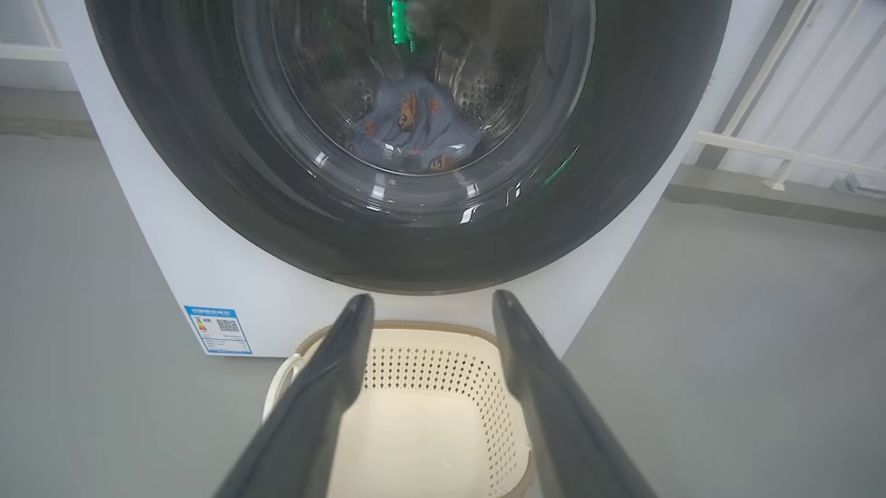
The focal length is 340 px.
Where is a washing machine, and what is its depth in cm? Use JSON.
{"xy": [413, 151], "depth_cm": 43.1}
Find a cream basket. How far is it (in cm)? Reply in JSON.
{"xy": [432, 431], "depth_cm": 48.3}
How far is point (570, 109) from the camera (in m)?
0.31
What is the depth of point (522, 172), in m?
0.36
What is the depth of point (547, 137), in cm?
33.5
